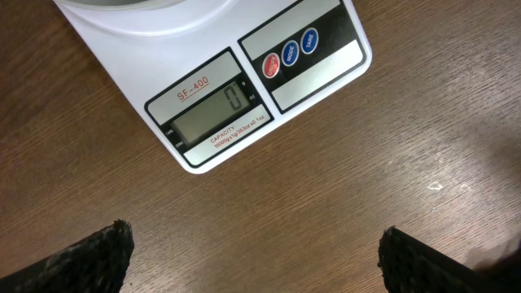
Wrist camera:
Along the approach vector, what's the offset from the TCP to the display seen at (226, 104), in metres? 0.100
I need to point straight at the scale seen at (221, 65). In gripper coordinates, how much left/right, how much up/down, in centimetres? left 2.4 and up 4.5
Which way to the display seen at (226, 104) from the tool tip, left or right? left
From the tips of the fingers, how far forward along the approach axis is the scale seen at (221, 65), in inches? 4.0
